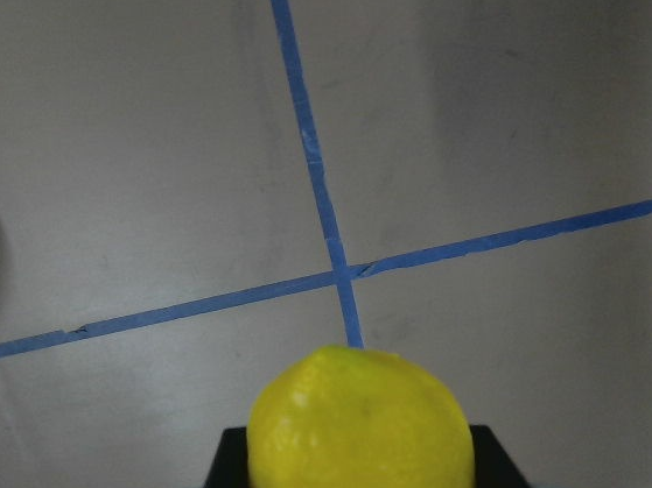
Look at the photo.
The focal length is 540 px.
Query: The spot at [323, 327] or the spot at [131, 6]: which one is nearer the camera?
Result: the spot at [131, 6]
Query: I'm trying to figure out how much farther back the spot at [351, 183] is than the spot at [257, 458]. Any idea?
Result: 21.7 cm
Query: Tell me the distance from the viewpoint to the spot at [339, 211].
Result: 34.8 cm
Query: Along the viewing direction, how far away is the spot at [619, 160]?
Result: 35.0 cm
Query: Estimate depth: the spot at [302, 267].
Result: 35.7 cm
Query: Please estimate how far the spot at [351, 183] lies from the spot at [131, 6].
Result: 16.4 cm
